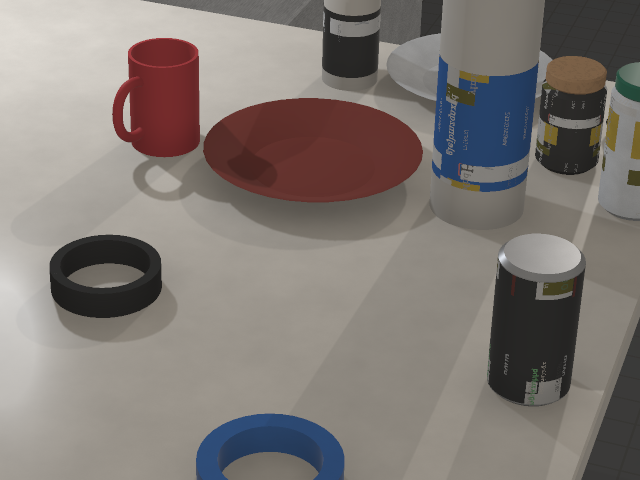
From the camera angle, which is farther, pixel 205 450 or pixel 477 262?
pixel 477 262

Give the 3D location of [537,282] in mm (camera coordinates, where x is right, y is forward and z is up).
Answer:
(161, 1245, -31)

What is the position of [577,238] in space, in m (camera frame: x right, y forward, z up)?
(0.233, 1.527, 0.001)

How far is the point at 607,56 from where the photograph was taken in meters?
3.617

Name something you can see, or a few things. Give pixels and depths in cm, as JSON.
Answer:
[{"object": "can", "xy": [535, 319], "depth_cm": 126.2}, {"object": "mug", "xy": [161, 98], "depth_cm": 160.5}]

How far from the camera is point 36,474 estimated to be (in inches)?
48.20

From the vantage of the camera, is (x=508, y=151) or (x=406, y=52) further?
(x=406, y=52)

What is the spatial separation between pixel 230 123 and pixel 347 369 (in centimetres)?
39.6

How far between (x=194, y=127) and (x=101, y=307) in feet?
0.998

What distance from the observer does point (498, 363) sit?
4.268ft

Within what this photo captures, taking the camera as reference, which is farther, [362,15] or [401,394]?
[362,15]

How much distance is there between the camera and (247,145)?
5.400 feet

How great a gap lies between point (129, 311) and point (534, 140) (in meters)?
0.496

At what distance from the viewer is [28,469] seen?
1229 mm

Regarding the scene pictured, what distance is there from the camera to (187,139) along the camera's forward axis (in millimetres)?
1639

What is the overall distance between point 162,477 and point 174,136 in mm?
488

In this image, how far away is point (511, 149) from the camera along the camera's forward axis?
1499 mm

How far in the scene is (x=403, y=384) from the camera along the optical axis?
4.362 feet
